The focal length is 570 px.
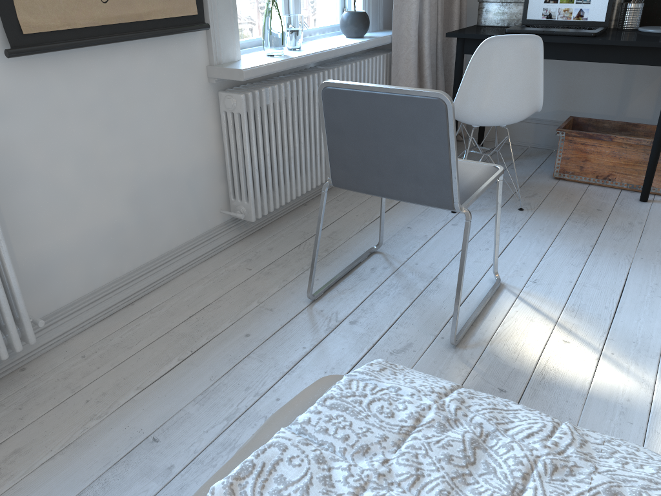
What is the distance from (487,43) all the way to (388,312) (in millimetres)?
1241

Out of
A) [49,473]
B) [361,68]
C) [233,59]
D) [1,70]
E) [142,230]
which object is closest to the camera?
[49,473]

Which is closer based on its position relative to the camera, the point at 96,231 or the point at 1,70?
the point at 1,70

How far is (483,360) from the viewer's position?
5.80 ft

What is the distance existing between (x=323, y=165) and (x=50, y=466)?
1859 mm

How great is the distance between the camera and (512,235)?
2.56 metres

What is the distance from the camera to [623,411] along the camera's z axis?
1559mm

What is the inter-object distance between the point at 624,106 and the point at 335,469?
11.4ft

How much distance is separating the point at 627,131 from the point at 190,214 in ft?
7.98

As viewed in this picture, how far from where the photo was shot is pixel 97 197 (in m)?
1.94

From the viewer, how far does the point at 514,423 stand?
73 cm

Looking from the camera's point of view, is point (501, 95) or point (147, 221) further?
point (501, 95)

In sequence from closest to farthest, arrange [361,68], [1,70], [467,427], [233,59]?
[467,427] → [1,70] → [233,59] → [361,68]

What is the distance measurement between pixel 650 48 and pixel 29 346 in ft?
9.30

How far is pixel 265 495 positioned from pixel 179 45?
187 centimetres

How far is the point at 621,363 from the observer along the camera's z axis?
5.71 ft

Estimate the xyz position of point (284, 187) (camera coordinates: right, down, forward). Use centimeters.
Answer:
(-21, -33, 264)

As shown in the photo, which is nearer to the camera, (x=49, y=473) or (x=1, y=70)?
(x=49, y=473)

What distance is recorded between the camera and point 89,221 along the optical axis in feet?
6.36

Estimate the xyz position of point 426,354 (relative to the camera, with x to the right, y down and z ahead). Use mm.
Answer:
(302, 301, 1801)

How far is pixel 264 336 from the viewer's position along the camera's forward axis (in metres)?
1.90

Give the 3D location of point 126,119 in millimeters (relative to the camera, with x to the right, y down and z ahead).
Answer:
(-701, -480, 1971)

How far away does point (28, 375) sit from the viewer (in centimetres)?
174
